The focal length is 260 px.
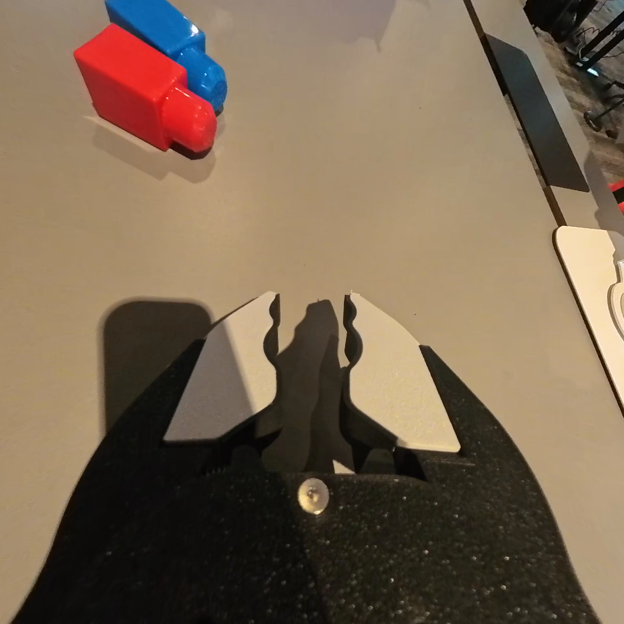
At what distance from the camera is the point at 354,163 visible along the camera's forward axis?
0.696 ft

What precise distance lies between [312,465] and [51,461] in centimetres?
11.2

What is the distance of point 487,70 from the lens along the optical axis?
0.345 meters

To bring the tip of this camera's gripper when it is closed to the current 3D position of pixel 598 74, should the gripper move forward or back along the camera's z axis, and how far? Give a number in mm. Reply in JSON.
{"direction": "forward", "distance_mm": 3072}

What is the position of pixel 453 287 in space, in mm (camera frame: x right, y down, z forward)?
(115, -20, 213)

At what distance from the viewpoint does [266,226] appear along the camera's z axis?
6.63 inches

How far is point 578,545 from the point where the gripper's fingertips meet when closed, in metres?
0.259

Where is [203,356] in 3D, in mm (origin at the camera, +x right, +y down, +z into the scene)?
(-35, 14, 84)

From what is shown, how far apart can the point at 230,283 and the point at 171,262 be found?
3.3cm

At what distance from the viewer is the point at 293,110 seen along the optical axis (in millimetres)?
205

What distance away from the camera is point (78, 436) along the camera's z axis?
11.0 cm

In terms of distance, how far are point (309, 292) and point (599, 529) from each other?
0.279 metres

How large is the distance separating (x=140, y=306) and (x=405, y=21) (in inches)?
16.73

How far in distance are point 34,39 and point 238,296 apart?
187 millimetres

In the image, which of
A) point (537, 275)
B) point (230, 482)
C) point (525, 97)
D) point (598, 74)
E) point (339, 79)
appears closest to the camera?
point (230, 482)

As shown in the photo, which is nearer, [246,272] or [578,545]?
[246,272]

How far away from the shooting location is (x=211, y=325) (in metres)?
0.140

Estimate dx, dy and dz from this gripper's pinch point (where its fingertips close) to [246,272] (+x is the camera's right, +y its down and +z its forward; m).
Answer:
(-0.038, -0.013, 0.012)

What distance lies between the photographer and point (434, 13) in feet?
1.104

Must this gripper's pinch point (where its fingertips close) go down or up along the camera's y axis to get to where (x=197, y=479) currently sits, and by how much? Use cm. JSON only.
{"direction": "down", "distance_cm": 4.3}

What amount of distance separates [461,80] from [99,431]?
472mm

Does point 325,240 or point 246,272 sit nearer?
point 246,272

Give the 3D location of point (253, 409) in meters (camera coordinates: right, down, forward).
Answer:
(-0.015, 0.025, 0.068)

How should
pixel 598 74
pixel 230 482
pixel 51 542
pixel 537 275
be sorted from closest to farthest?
pixel 230 482
pixel 51 542
pixel 537 275
pixel 598 74

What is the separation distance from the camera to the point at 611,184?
2.455 m

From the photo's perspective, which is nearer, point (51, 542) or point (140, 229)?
point (51, 542)

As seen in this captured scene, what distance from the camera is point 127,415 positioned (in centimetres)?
6.6
